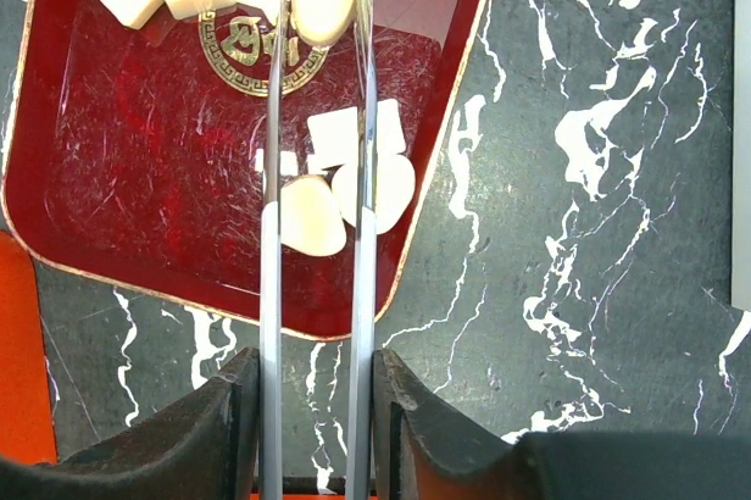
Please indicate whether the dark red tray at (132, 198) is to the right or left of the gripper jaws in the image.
Left.
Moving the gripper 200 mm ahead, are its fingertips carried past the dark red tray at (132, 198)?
Yes.
